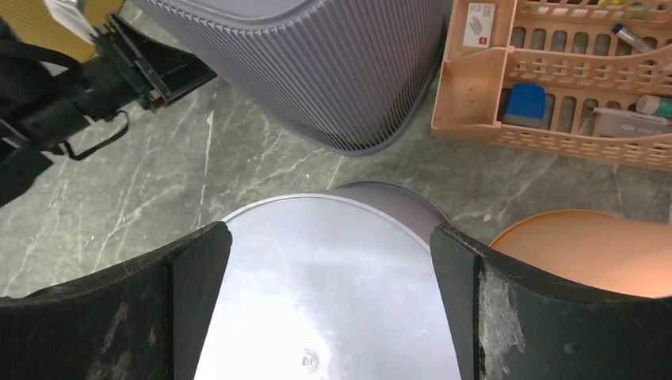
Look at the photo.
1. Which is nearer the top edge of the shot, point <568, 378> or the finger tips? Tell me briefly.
The finger tips are nearer the top of the shot than point <568, 378>.
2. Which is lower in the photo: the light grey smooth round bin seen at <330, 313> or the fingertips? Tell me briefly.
The light grey smooth round bin seen at <330, 313> is lower in the photo.
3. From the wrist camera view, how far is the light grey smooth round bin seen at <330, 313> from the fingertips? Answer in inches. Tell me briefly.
Around 2.6 inches, I'd say.
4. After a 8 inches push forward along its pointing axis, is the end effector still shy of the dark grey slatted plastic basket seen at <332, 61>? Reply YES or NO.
NO
